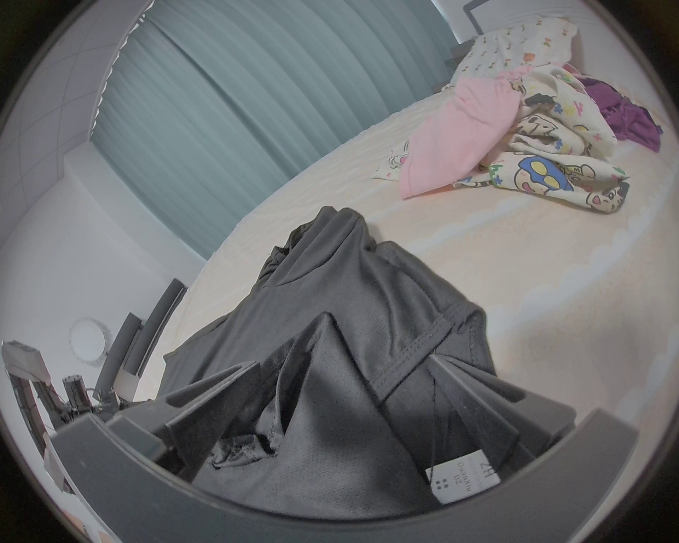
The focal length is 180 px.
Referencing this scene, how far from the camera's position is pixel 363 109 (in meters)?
0.99

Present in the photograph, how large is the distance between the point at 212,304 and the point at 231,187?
5.057ft

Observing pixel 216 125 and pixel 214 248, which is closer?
pixel 216 125

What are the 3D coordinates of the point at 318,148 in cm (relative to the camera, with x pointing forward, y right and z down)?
(120.8, -15.4, -91.9)

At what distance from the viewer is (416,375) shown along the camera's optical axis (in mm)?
81

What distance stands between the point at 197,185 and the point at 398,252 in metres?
2.09

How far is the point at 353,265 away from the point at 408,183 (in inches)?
4.46

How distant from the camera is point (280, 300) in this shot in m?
0.19

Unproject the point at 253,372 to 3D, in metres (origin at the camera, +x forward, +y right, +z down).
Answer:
(0.081, -0.044, 0.051)

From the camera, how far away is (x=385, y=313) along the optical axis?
4.34 inches

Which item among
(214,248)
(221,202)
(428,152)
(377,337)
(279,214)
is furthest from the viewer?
(214,248)

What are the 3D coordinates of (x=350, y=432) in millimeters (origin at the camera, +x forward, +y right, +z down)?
(69, 6, 75)

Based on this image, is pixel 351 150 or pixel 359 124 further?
pixel 359 124

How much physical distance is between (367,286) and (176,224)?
2603mm

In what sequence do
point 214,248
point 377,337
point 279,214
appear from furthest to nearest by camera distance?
point 214,248 > point 279,214 > point 377,337

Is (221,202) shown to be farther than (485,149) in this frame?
Yes

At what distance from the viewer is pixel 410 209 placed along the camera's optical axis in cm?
17.5

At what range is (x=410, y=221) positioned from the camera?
0.16m

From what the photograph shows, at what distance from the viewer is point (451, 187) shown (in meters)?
0.16

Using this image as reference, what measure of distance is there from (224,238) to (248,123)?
128.0 cm

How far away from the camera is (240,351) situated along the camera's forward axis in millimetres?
178

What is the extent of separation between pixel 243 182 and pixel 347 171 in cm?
144.4

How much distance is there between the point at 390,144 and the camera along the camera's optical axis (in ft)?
1.23
